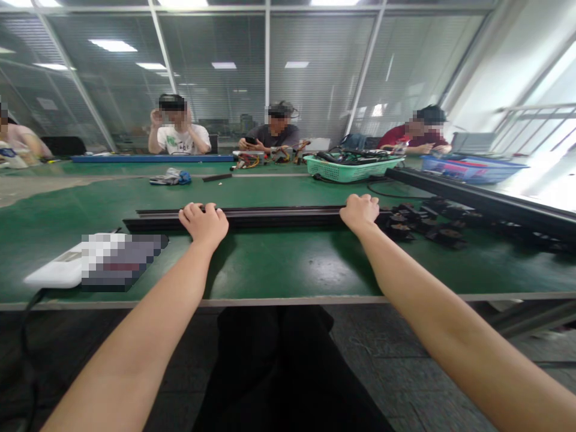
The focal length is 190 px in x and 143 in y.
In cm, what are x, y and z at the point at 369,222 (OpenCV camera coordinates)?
(15.1, 1.7, 37.8)

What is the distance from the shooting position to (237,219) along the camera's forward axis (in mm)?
430

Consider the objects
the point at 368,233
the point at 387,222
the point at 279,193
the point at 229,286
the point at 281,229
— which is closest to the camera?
the point at 229,286

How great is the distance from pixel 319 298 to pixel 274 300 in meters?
0.067

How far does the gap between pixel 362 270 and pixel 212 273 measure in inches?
10.38

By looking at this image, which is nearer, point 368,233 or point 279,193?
point 368,233

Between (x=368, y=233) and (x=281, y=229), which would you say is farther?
(x=281, y=229)

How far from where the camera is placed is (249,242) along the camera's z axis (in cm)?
38.2

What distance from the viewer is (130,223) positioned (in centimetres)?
39.2

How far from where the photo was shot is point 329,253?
0.377m

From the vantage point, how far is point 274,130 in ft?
5.400

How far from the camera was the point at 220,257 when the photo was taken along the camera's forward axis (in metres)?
0.339

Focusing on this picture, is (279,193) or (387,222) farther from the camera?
(279,193)

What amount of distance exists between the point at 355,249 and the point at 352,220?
0.269 ft

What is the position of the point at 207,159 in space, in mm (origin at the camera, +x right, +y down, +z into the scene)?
(-540, -498, 1217)

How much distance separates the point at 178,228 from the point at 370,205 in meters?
0.432

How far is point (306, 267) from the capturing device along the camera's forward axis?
336 millimetres

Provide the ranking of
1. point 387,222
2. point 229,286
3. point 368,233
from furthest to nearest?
point 387,222, point 368,233, point 229,286

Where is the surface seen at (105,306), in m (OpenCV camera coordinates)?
(-0.246, 0.162, 0.216)

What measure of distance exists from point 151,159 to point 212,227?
127.9cm

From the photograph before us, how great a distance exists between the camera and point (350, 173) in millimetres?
811

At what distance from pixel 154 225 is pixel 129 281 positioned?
0.669ft

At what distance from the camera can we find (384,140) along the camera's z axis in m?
1.926
